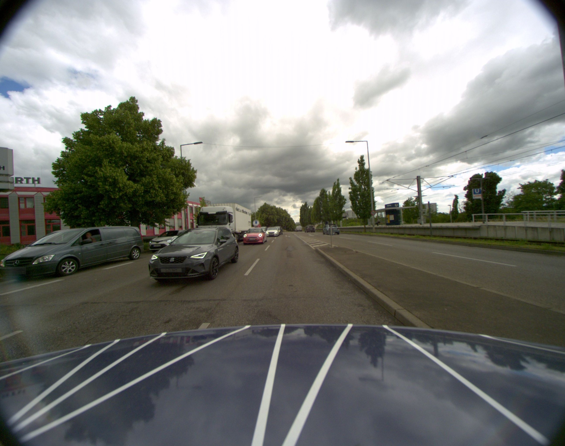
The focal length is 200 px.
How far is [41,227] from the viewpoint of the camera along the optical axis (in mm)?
25139

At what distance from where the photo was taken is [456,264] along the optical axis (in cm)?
730

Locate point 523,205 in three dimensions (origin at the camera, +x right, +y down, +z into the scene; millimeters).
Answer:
(32121, -2675, 26520)

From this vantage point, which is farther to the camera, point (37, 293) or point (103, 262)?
point (103, 262)

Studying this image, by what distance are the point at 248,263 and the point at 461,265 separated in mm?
8085

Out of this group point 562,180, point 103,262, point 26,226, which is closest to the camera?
point 103,262

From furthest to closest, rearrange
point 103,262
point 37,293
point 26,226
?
1. point 26,226
2. point 103,262
3. point 37,293

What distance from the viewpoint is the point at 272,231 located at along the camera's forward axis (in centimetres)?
2891

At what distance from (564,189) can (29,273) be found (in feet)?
180

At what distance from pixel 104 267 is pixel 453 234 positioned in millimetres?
27122

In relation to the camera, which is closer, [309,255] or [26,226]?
[309,255]

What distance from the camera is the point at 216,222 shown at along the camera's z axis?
1748 cm

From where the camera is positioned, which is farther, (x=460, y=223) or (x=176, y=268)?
(x=460, y=223)

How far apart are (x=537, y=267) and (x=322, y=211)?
134 feet

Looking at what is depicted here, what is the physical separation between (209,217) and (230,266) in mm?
10272

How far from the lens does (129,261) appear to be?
1023 cm

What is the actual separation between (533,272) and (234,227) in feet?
53.1

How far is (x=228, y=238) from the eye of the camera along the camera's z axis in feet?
26.1

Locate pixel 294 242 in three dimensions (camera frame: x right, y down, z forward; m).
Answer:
(0.97, 1.58, 18.03)

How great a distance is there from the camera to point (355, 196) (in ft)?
85.6

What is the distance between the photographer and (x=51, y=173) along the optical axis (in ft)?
48.4

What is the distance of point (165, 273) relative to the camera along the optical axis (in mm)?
5075

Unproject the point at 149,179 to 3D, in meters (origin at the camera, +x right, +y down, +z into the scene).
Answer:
(-9.91, -3.34, 14.70)
